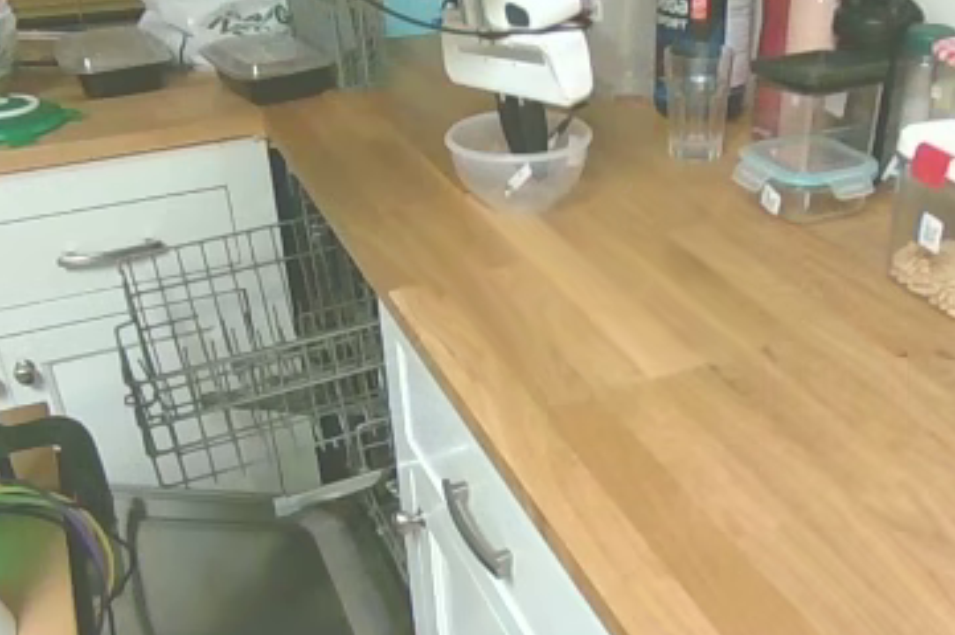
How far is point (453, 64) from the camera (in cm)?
113.4
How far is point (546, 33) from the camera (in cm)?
99.7
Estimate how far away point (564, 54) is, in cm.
100.6
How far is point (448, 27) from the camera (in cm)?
111.0
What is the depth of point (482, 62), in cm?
109.5
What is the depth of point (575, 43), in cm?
101.3
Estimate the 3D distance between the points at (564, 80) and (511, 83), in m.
0.086
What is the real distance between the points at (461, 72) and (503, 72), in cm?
7.4
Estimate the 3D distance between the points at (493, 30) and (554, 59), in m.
0.083
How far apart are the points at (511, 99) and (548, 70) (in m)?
0.089
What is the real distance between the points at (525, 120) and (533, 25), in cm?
13.3
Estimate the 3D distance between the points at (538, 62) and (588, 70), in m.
0.051
